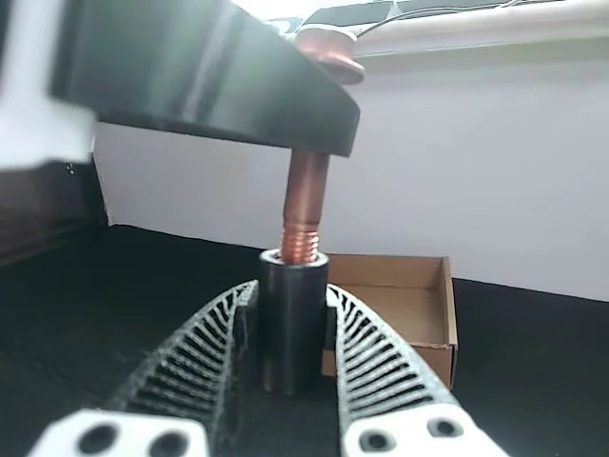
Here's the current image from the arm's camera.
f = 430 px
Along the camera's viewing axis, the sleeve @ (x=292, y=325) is 0.121 m out.
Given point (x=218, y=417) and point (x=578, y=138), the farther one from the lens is point (x=578, y=138).
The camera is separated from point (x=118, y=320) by 0.499 m.
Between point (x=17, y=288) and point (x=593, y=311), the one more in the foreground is point (x=593, y=311).
